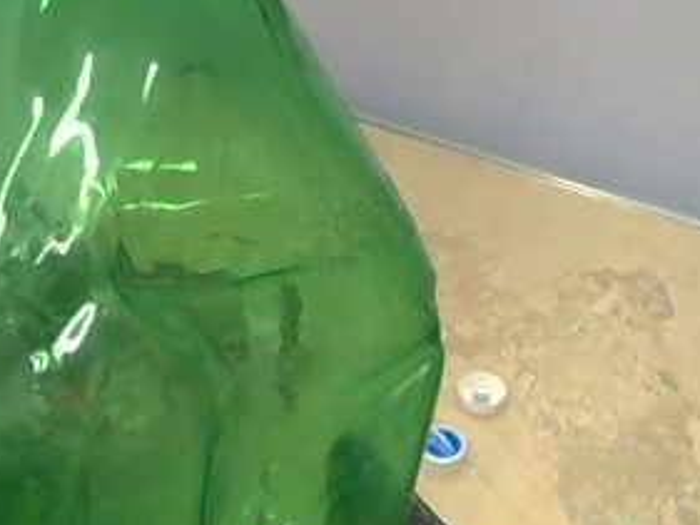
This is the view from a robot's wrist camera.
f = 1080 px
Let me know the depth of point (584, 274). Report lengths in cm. 83.6
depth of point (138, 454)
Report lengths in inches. 3.4
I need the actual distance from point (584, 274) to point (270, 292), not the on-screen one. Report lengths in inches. 30.3
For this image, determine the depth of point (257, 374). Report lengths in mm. 88
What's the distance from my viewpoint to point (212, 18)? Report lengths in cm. 8.8
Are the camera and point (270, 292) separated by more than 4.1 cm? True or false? True
